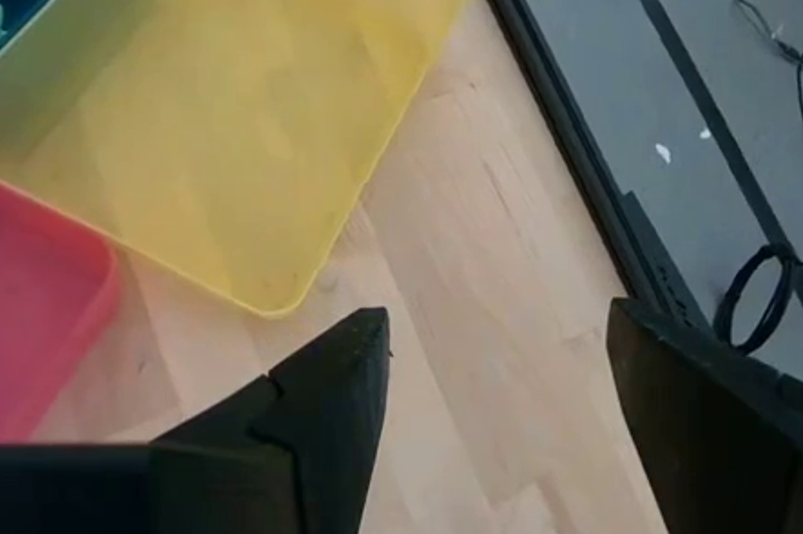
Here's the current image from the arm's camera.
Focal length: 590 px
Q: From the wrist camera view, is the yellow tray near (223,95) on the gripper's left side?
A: Yes.
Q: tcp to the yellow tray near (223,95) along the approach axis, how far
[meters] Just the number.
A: 0.285
